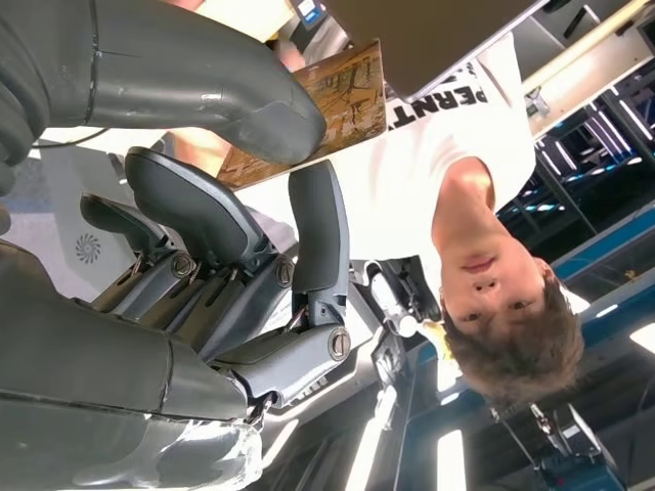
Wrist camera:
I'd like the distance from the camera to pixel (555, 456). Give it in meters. 1.906 m.
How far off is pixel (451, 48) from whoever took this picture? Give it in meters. 0.192 m.
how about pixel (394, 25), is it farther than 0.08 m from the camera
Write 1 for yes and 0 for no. 1
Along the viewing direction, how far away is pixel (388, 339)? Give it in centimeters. 506.6 cm.
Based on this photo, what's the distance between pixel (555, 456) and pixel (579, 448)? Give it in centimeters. 12.9 cm.
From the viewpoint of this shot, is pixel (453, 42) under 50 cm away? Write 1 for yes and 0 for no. 1
